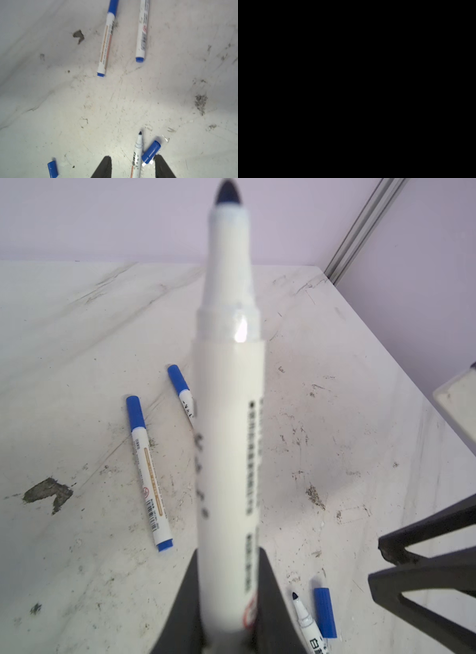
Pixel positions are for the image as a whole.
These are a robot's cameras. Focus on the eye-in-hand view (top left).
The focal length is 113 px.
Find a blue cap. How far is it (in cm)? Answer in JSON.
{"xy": [151, 152], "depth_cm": 17.2}
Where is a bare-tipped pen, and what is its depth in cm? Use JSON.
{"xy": [136, 164], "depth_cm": 17.9}
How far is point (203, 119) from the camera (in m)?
0.157
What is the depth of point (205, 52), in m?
0.155
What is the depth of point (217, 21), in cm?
15.0
